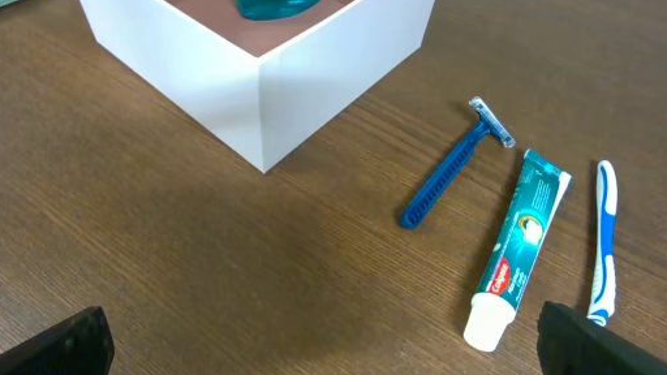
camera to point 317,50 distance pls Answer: Depth: 238mm.
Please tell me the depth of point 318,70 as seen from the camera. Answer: Depth: 251mm.
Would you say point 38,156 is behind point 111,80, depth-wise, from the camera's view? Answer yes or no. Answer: no
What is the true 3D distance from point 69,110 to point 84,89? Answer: I'd say 22mm.
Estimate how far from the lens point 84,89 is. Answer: Its depth is about 304mm.
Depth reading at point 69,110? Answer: Point 69,110 sits about 291mm away.
